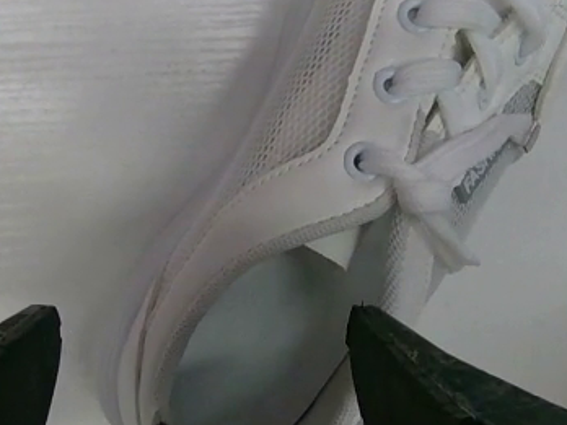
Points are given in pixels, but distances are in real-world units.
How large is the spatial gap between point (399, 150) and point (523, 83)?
0.185 ft

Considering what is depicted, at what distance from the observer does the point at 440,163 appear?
16.2 cm

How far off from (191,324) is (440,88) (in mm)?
85

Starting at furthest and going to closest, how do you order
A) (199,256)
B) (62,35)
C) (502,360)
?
(502,360)
(62,35)
(199,256)

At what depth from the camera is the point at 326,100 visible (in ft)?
0.532

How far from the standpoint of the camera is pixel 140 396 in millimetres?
154

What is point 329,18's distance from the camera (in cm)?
17.3

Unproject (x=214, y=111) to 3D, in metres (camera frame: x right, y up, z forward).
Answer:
(-0.023, 0.033, 0.211)

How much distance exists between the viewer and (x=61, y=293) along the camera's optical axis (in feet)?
0.686

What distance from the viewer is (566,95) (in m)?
0.242

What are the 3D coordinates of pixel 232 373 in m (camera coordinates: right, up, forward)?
(-0.018, -0.056, 0.218)

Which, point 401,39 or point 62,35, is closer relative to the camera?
point 401,39

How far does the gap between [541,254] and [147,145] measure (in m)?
0.155

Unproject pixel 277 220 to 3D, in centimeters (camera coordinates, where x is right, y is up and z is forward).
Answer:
(-0.2, -0.2, 15.2)

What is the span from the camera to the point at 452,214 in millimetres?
163

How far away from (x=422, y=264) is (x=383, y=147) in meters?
0.032

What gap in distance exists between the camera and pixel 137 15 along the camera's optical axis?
0.200 meters

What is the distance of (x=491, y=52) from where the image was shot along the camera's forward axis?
0.567 ft

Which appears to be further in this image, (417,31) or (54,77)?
(54,77)

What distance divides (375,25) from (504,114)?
4.6 centimetres

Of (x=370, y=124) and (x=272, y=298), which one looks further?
(x=272, y=298)

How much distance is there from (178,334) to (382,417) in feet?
0.176

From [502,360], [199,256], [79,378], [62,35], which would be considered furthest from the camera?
[502,360]
